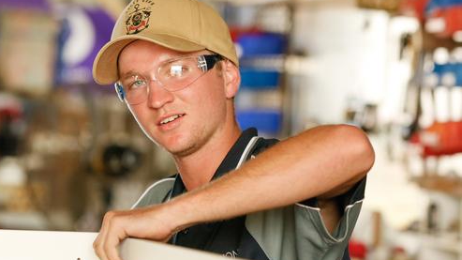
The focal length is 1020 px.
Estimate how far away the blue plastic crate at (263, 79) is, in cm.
782.8
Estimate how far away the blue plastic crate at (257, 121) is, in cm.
789.8
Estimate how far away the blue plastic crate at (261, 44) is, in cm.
783.2
